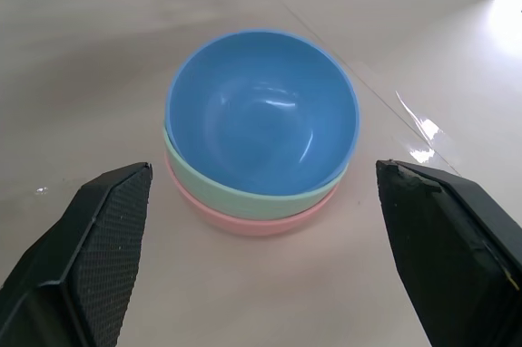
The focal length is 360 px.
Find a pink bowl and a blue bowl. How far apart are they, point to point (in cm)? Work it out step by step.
Pink bowl: pixel (241, 226), depth: about 23.7 cm
Blue bowl: pixel (264, 115), depth: about 30.5 cm
Gap across the image: about 8.0 cm
Depth gap = 30.5 - 23.7 = 6.8 cm
Distance = sqrt(gap across the image^2 + depth gap^2) = sqrt(8.0^2 + 6.8^2) = 10.5 cm
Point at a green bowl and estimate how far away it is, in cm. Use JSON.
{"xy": [233, 202], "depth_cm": 21.5}
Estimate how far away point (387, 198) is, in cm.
9.5
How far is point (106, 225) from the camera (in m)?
0.071
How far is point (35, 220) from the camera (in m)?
0.274
